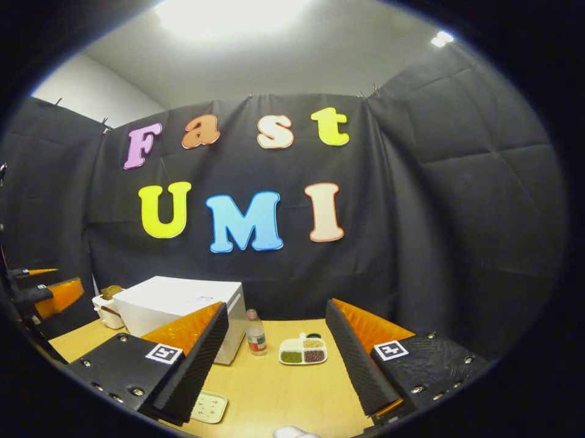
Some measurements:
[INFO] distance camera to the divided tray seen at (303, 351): 50.3 cm
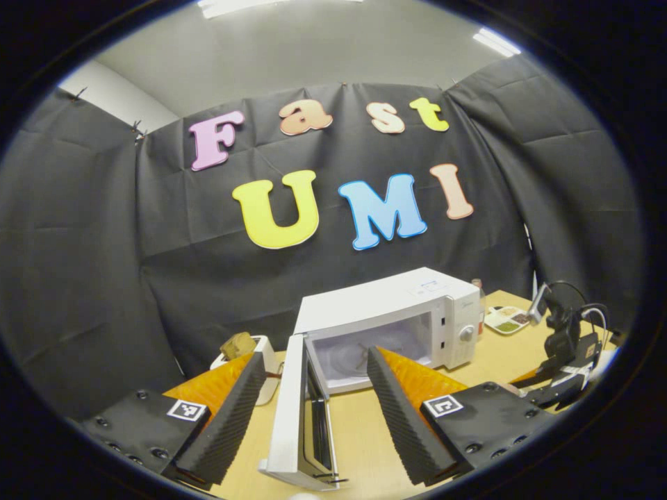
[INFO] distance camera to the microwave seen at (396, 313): 44.3 cm
